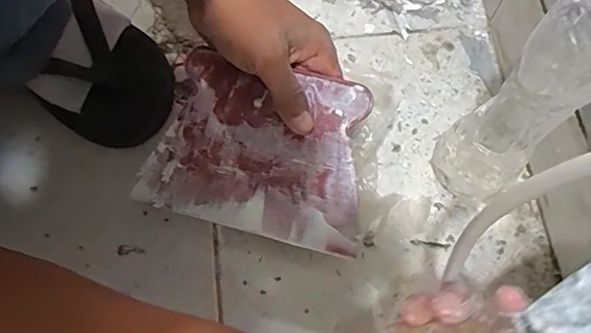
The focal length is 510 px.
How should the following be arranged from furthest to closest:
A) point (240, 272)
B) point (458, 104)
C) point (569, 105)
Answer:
point (458, 104), point (240, 272), point (569, 105)

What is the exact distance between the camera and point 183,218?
436 mm

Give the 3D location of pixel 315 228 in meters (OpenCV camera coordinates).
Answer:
(0.015, 0.045, 0.371)

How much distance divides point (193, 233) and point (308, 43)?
19.0cm

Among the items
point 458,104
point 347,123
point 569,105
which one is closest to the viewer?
point 569,105

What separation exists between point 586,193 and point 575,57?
124 millimetres

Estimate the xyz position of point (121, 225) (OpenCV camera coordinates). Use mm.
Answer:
(-149, 51, 434)

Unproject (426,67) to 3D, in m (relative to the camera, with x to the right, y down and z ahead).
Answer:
(0.126, -0.095, 0.489)

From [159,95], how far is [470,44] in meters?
0.302

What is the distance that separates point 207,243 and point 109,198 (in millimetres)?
96

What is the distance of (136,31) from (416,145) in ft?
0.917

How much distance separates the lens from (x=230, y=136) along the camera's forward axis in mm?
372

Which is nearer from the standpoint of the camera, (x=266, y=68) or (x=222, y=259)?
(x=266, y=68)

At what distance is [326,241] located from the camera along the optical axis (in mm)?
371

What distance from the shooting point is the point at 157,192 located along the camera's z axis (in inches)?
14.94

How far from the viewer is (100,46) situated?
0.445 metres

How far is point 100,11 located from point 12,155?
0.149 m

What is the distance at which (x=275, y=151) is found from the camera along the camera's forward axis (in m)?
0.370

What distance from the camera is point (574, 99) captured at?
0.315 metres

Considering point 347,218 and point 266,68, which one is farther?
point 347,218

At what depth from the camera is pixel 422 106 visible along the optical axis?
47.5 centimetres

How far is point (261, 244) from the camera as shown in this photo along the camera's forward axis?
0.431 metres

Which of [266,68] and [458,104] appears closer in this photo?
[266,68]
